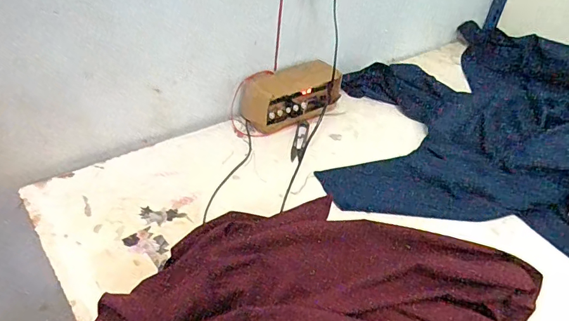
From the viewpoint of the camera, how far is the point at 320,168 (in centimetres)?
68.2

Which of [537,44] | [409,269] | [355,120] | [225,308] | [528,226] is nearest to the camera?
[225,308]

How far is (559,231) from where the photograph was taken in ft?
2.004

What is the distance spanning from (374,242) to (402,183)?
23.8cm

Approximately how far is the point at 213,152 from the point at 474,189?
41.9 centimetres

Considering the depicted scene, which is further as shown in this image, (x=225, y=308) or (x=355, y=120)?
(x=355, y=120)

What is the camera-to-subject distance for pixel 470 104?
83.2 cm

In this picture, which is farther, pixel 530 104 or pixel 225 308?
pixel 530 104

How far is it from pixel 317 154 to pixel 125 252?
0.328 metres

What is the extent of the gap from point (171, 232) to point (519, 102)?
0.690 metres

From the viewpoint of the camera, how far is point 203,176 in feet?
2.096

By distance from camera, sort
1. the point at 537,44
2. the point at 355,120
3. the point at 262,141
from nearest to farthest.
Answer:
1. the point at 262,141
2. the point at 355,120
3. the point at 537,44

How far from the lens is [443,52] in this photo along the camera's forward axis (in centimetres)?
107.0

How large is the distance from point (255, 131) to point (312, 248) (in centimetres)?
33.3

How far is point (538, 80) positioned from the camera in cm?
87.8

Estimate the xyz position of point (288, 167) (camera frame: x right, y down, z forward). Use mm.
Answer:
(7, 12, 692)

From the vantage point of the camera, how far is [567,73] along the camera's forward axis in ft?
2.904

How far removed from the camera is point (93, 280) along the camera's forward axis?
1.620 feet

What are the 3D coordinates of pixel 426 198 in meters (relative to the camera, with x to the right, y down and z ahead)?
(0.223, 0.059, 0.668)

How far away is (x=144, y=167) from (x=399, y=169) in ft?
1.343

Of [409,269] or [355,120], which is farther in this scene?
[355,120]

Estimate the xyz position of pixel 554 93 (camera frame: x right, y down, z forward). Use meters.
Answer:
(0.527, -0.130, 0.828)

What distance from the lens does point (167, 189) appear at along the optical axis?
2.011 ft
